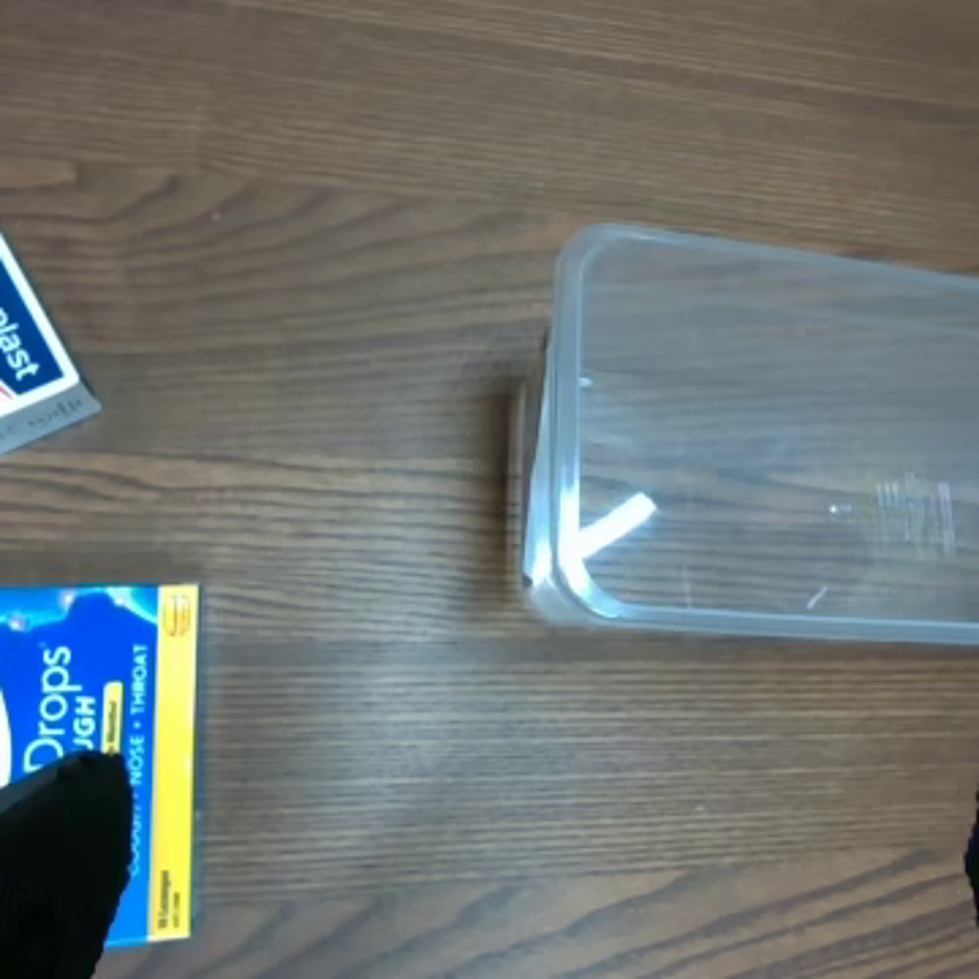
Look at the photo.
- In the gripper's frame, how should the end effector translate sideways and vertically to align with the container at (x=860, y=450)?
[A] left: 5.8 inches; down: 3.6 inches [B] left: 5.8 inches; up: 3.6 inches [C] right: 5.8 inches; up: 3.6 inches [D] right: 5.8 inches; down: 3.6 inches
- D
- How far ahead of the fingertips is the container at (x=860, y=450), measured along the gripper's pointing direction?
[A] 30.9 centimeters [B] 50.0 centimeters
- A
